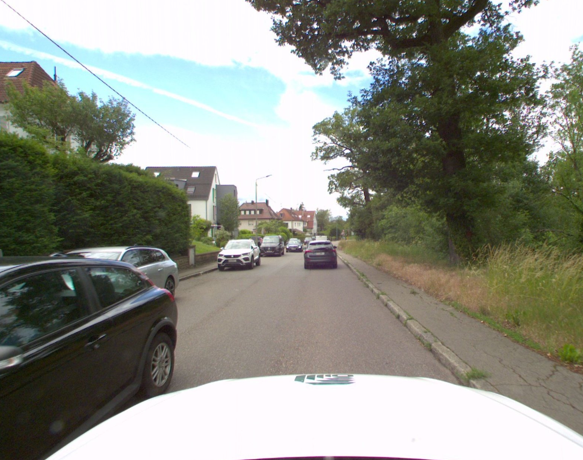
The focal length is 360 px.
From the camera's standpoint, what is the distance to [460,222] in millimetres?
13780

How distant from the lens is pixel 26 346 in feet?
8.18

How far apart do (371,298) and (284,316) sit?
309 cm

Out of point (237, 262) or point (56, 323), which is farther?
point (237, 262)

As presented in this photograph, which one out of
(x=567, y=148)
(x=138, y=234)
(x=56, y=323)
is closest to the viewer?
(x=56, y=323)

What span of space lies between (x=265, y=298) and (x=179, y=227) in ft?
32.9

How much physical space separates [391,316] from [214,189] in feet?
191

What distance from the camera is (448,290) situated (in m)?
8.25

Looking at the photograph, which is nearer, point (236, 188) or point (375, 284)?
point (375, 284)

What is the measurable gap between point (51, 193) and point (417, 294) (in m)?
9.74

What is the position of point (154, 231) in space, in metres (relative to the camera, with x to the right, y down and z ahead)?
(-5.74, 0.06, 15.88)

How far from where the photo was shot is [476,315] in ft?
20.3

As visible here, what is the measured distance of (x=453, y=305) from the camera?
23.6ft

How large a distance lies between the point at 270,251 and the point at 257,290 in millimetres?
20094

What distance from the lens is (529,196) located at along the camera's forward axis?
26.3 m

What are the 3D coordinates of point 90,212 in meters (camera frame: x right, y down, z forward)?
(-6.18, -0.53, 11.80)

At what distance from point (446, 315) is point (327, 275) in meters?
8.96

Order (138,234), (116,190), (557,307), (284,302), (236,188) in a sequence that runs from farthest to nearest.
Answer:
(236,188) → (138,234) → (116,190) → (284,302) → (557,307)

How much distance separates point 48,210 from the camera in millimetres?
9826

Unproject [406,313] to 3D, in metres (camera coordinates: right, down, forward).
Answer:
(2.24, 1.60, 6.76)

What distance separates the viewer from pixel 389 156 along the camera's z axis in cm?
1354

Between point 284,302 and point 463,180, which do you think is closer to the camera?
point 284,302

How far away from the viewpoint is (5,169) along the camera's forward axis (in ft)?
28.0
